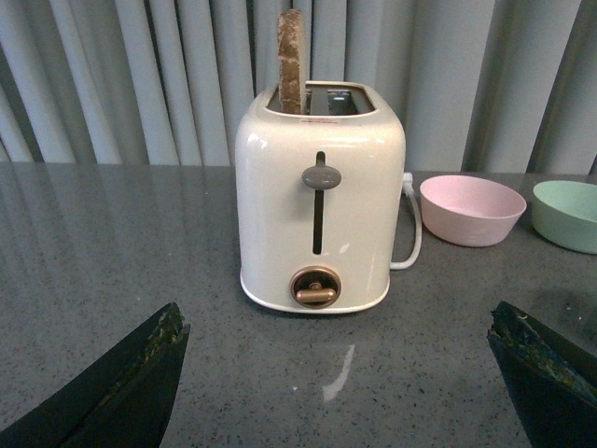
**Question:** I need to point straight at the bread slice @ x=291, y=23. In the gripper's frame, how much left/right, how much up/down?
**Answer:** Left by 1.4 centimeters / up by 6.4 centimeters.

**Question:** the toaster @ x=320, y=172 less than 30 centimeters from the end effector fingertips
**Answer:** Yes.

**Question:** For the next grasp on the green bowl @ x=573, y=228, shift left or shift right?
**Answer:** Right.

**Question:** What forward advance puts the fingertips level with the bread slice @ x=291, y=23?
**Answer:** 24.8 centimeters.

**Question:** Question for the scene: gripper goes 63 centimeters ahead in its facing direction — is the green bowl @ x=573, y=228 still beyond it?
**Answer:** No.

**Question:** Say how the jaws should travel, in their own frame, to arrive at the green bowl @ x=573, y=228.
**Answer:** Right by 29.1 centimeters / down by 13.0 centimeters / forward by 27.0 centimeters.

